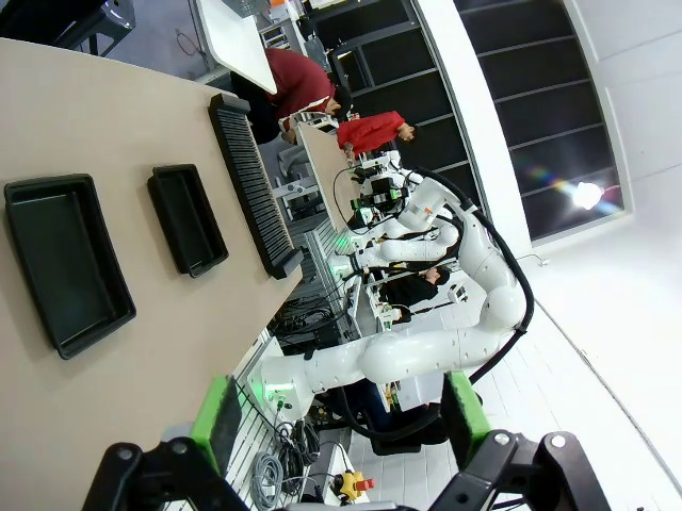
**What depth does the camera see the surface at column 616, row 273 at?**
11.2 ft

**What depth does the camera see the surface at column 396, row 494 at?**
7.3 ft

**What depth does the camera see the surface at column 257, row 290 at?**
2.8 ft

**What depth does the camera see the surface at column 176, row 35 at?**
8.1 ft

